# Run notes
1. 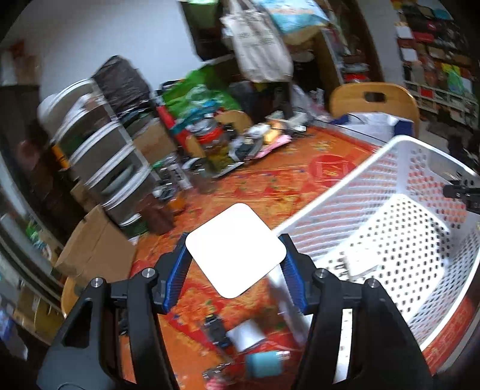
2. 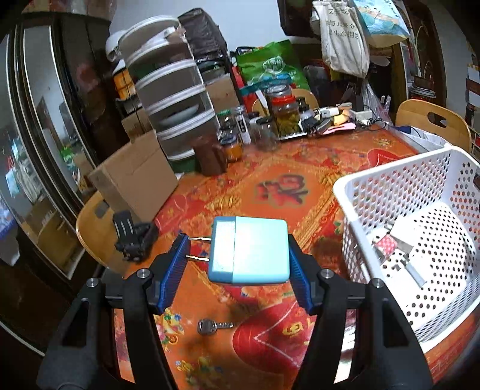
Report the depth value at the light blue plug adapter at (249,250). Roughly 9.6 cm.
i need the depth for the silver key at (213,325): Roughly 21.1 cm.
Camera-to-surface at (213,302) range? Roughly 25.0 cm.
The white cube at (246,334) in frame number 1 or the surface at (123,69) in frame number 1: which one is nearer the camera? The white cube at (246,334) in frame number 1.
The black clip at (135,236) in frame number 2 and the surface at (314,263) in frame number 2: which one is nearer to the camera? The surface at (314,263) in frame number 2.
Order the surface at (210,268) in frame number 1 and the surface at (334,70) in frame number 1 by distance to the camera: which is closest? The surface at (210,268) in frame number 1.
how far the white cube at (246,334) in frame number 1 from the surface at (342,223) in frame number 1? Roughly 21.9 cm.
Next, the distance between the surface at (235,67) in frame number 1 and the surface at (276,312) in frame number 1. Roughly 137.6 cm.
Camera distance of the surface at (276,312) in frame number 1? Roughly 23.9 cm.
